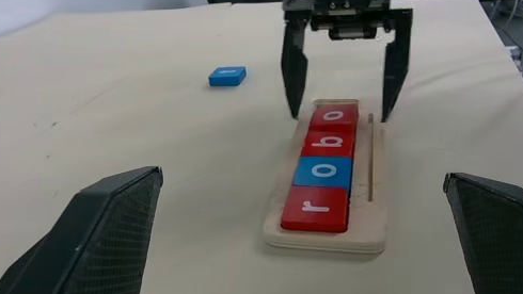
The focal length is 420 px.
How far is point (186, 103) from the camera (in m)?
0.410
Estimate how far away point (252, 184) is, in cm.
27.4
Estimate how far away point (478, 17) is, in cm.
54.7
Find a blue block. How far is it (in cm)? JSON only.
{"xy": [315, 172], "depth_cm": 25.8}
